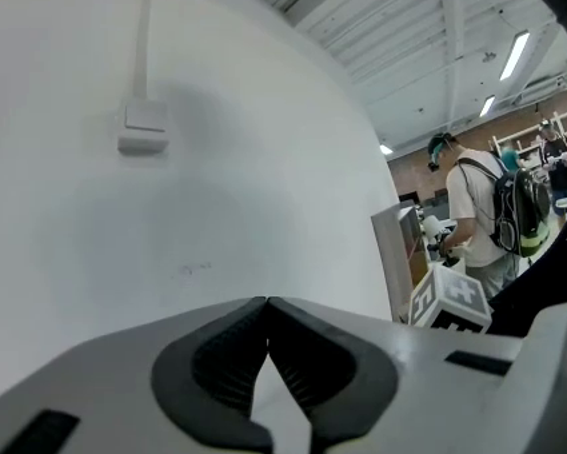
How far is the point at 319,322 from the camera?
78 millimetres

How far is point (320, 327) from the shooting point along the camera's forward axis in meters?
0.075

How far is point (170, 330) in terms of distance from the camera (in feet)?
0.225

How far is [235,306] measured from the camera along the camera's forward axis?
0.093m

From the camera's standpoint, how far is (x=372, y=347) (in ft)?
0.208

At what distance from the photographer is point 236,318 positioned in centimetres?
8.2

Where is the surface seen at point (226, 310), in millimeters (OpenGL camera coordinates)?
(-26, -39, -88)

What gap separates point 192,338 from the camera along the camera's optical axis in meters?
0.067

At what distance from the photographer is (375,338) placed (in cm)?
6.7

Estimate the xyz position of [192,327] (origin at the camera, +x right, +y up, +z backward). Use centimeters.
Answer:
(-3.5, -4.1, -7.2)

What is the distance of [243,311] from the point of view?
0.290 feet

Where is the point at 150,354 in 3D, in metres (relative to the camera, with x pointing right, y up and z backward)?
(-0.043, -0.045, -0.055)
